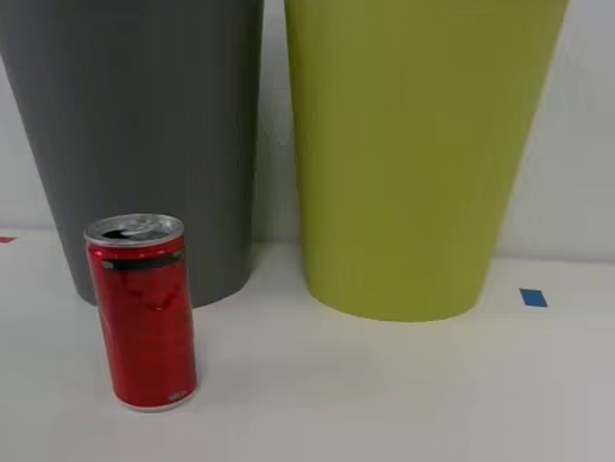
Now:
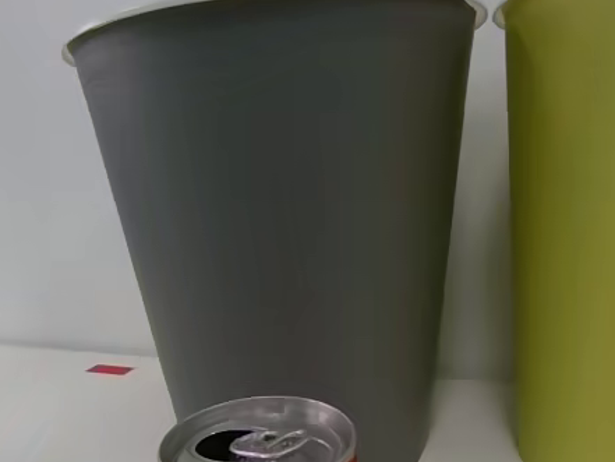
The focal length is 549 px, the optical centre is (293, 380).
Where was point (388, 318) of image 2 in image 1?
[212, 183]
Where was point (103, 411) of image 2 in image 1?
out of view
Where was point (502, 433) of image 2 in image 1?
[298, 272]
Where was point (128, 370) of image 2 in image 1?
[11, 239]
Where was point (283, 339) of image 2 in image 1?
[144, 195]
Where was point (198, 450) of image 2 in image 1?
[103, 234]
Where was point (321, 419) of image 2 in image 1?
[167, 223]
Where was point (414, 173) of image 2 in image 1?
[223, 87]
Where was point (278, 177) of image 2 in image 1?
[135, 85]
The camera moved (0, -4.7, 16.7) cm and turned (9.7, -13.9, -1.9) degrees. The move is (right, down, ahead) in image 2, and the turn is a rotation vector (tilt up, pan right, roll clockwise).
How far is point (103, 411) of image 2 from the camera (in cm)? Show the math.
Same point in image 1: out of view, so can't triangulate
Depth by eye ≈ 43.3 cm
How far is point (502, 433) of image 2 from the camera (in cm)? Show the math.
Same point in image 1: (298, 272)
Lens distortion: small
Without the rotation = (298, 272) rotated by (-9.7, 13.9, 1.9) degrees = (435, 367)
Shift in x = 435 − 502 = -67 px
Pixels from centre = 435 − 293 = 142 px
Depth = (focal length × move right − pixels from centre × move ahead) ÷ shift = (549 × 0 − 142 × 16.7) ÷ (-67) = (0 − 2371.4) ÷ (-67) = -2371.4 ÷ (-67) = 35.4 cm
